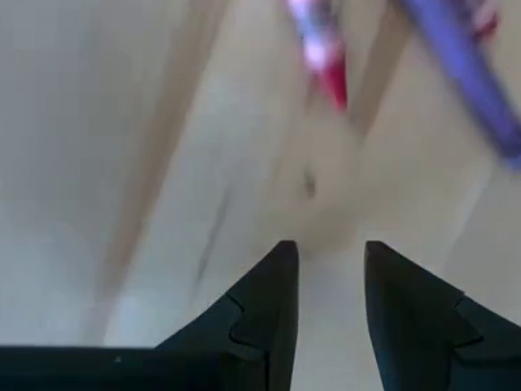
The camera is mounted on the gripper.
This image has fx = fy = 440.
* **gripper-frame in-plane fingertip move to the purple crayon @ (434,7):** right 2 cm; up 6 cm
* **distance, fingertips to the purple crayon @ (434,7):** 7 cm
